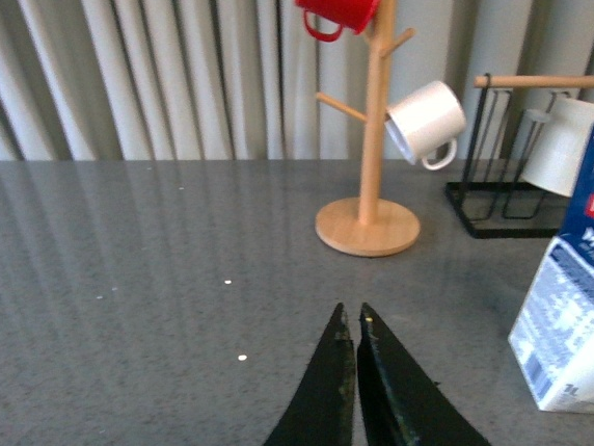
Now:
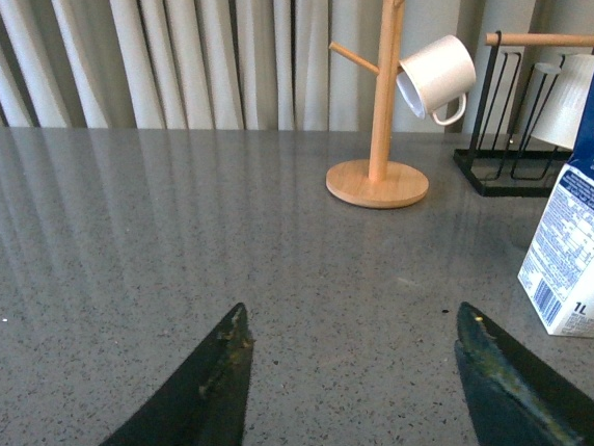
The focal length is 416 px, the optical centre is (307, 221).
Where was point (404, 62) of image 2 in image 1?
[392, 110]
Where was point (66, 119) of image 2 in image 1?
[52, 151]
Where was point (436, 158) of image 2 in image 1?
[427, 192]
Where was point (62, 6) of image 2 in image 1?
[44, 42]
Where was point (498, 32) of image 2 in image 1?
[488, 74]
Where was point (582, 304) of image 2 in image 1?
[573, 386]
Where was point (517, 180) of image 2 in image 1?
[509, 219]
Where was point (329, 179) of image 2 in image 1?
[319, 223]
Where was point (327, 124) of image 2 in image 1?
[318, 151]
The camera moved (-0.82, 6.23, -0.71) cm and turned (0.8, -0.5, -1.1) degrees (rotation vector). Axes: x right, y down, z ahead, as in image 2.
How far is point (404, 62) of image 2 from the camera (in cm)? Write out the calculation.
Same point in image 1: (392, 110)
Lens distortion: small
With the camera's turn undone = (392, 110) rotated by (-0.8, 0.5, 1.1) degrees = (398, 118)
Shift in y = 118 - 62 = 56 px
Pixels from centre = 118 - 221 = -103 px
Depth = (focal length * move down - pixels from centre * move ahead) / shift = (416 * 6.23 - (-103) * (-0.71)) / 56 = (2591.68 - 73.13) / 56 = 2518.55 / 56 = 45.0 cm
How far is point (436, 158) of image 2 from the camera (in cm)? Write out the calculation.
Same point in image 1: (427, 192)
Lens distortion: small
With the camera's turn undone = (427, 192) rotated by (-0.8, 0.5, 1.1) degrees = (431, 200)
Shift in y = 200 - 158 = 42 px
Pixels from centre = 200 - 221 = -21 px
Depth = (focal length * move down - pixels from centre * move ahead) / shift = (416 * 6.23 - (-21) * (-0.71)) / 42 = (2591.68 - 14.91) / 42 = 2576.77 / 42 = 61.4 cm
